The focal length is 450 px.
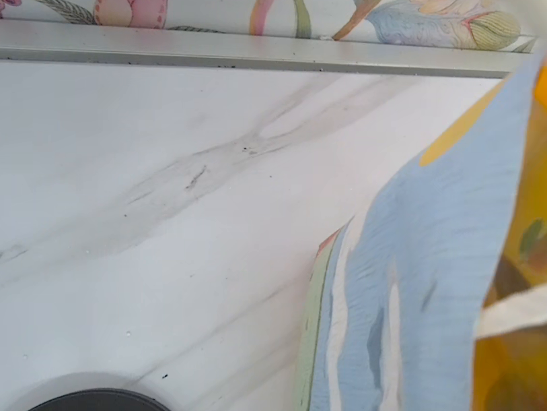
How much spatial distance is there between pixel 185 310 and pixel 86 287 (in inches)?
2.23

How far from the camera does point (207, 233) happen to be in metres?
0.34

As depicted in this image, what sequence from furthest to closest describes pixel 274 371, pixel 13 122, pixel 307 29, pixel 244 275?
pixel 307 29
pixel 13 122
pixel 244 275
pixel 274 371

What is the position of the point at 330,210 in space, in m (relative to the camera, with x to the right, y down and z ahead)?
(0.044, 0.003, 0.350)

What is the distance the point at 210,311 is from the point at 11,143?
15.5 centimetres

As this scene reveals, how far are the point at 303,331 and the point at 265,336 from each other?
1.00 inches

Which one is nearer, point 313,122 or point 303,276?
point 303,276

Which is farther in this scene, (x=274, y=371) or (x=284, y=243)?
(x=284, y=243)

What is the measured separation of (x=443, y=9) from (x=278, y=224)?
24.2cm

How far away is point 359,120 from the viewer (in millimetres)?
381

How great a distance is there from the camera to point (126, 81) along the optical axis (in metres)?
0.37

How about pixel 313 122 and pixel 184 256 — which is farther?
pixel 313 122

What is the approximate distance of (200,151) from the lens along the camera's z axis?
0.36 m

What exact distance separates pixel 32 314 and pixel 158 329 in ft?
0.22

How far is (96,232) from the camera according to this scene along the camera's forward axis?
333mm

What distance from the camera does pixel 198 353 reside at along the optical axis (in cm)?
31.0

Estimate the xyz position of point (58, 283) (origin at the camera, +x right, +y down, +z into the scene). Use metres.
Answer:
(-0.122, 0.047, 0.321)

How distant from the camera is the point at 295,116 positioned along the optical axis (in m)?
0.38

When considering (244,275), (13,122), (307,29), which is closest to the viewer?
(244,275)

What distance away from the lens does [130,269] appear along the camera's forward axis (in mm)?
326

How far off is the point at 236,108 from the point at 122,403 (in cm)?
20.4

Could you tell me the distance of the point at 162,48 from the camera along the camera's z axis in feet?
1.32

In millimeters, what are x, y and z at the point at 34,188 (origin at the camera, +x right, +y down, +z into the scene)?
(-138, -6, 341)
